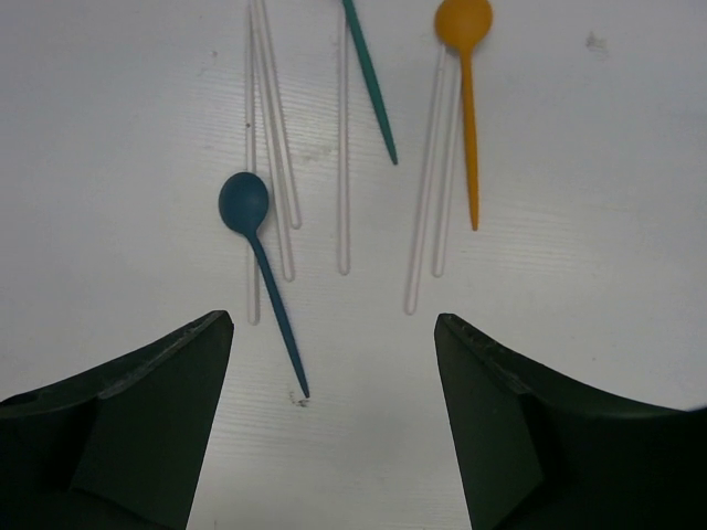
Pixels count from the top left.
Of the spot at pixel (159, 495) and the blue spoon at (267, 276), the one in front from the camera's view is the spot at pixel (159, 495).
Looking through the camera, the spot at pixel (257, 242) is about 313 millimetres away.
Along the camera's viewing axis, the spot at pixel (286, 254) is 321 millimetres out.
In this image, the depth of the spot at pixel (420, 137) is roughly 324 millimetres.
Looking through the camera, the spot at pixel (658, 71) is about 331 millimetres away.
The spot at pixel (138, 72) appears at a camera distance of 311 millimetres.
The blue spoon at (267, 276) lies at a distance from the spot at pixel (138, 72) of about 176 millimetres.
